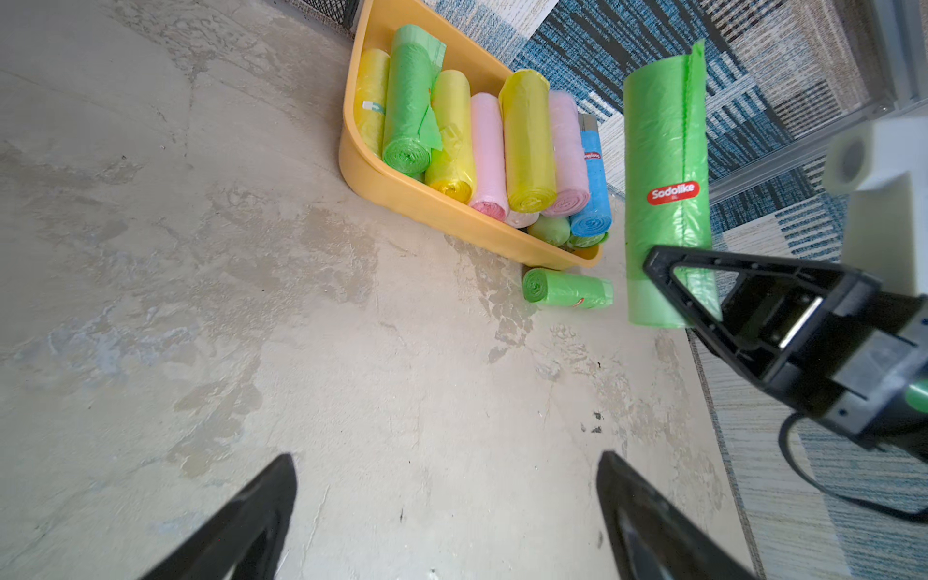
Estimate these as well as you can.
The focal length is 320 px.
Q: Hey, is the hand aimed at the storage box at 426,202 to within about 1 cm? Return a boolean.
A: False
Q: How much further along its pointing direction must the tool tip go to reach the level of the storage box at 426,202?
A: 0.232 m
